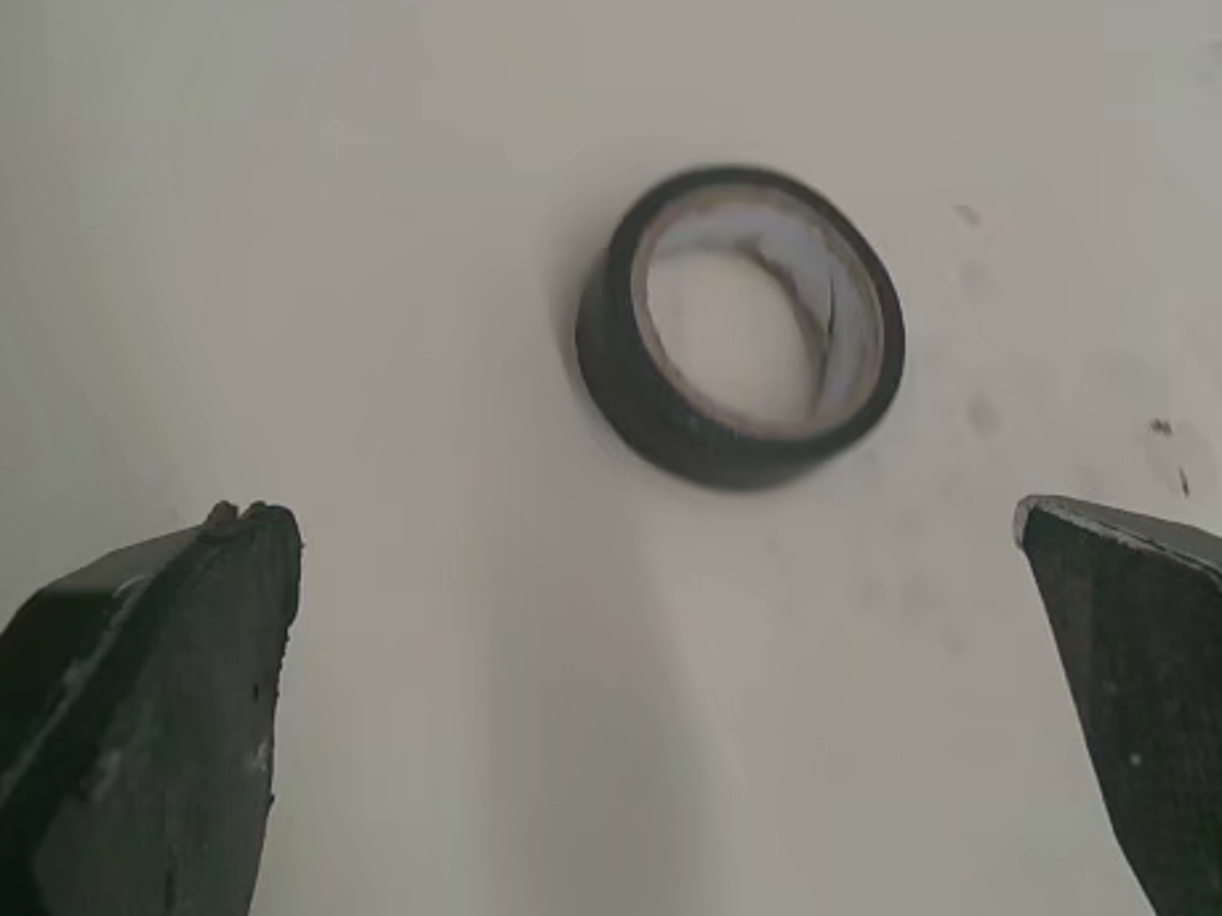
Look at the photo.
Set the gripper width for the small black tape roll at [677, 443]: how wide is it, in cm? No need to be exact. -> approximately 5 cm
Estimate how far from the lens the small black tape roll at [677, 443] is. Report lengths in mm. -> approximately 149 mm
